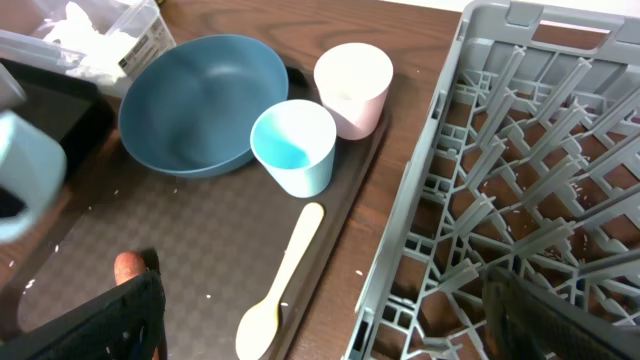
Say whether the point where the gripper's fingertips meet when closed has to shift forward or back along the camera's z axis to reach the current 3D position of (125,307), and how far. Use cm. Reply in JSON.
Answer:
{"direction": "back", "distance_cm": 1.8}

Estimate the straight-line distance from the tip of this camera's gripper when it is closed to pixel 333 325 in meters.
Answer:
0.220

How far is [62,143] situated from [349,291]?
0.367 metres

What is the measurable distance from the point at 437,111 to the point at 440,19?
253mm

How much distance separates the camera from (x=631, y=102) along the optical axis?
303mm

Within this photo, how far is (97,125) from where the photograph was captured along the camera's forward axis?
0.412m

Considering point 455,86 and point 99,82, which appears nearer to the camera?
point 455,86

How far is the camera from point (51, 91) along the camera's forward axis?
0.472 meters

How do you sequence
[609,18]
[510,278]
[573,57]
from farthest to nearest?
[573,57], [609,18], [510,278]

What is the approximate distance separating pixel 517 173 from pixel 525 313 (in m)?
0.301

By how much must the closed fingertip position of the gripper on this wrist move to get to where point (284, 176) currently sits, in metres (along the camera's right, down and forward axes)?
(-0.029, -0.037, 0.196)

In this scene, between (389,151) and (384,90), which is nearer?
(384,90)

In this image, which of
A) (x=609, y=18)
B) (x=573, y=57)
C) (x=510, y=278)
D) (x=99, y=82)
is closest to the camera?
(x=510, y=278)

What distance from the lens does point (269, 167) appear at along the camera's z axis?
27.5 cm

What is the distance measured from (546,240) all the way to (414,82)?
0.781 feet

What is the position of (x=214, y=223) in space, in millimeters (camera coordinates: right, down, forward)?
(-110, 49, 350)

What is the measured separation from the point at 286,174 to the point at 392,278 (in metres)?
0.127

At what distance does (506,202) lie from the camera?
320mm

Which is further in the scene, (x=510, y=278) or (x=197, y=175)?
(x=197, y=175)

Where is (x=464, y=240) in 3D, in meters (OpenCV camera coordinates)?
(0.137, 0.058, 0.301)

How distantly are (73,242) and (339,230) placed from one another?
0.972 feet

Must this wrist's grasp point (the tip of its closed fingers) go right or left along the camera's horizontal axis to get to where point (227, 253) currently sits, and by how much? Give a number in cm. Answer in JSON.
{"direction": "left", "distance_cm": 9.1}

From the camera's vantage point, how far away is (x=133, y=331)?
0.082 m

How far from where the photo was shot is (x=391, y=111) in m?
0.389

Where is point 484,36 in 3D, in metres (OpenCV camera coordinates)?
(0.180, -0.152, 0.345)

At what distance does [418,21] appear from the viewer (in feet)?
1.485

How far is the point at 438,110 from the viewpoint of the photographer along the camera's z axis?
27.2 cm
